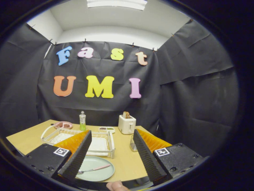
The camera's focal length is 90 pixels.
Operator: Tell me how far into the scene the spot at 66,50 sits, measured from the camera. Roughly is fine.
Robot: Depth: 84 cm.
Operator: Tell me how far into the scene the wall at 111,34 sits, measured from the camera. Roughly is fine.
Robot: Depth: 111 cm.
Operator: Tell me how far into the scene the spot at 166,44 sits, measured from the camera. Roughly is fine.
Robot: Depth: 95 cm.
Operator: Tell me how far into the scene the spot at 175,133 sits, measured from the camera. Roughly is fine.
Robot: Depth: 77 cm.
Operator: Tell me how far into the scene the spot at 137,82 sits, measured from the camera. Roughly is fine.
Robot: Depth: 115 cm.
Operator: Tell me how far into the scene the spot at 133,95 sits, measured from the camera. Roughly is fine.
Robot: Depth: 112 cm.
